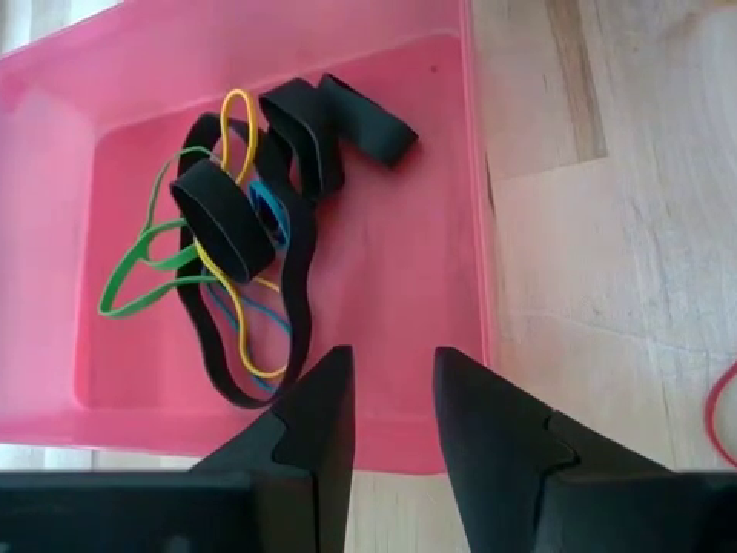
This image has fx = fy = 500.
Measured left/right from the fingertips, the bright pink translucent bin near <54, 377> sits 172 millimetres to the left.
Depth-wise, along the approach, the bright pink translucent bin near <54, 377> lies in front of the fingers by 139 millimetres.
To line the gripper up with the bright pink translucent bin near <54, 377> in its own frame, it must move 86 millimetres down.
